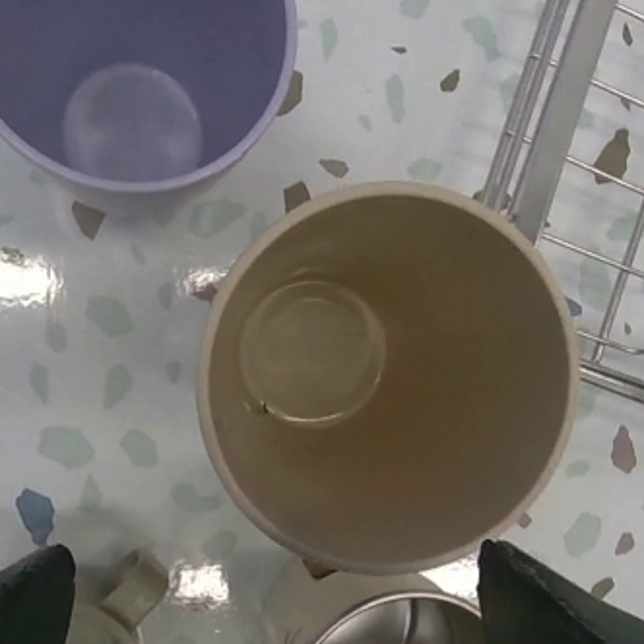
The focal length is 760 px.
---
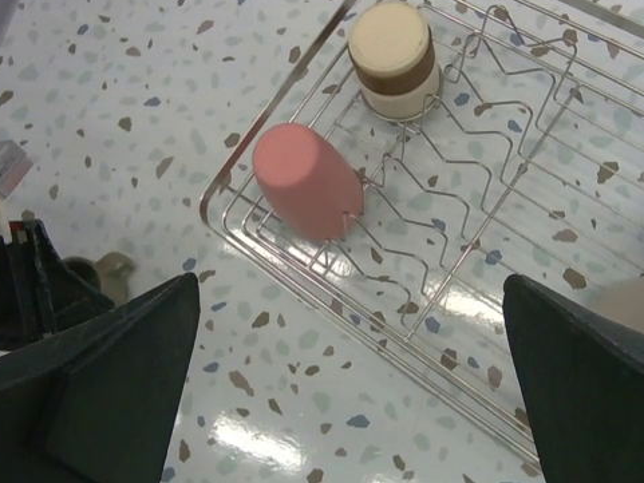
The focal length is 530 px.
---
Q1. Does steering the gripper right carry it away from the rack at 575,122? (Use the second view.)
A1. no

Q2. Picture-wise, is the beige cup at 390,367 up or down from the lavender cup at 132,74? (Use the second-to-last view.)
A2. down

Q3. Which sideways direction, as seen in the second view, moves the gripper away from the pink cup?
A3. right

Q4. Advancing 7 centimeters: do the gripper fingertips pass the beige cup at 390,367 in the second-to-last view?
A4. no

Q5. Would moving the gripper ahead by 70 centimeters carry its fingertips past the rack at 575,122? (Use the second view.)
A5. yes

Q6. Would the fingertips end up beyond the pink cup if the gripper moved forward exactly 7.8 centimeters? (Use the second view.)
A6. no

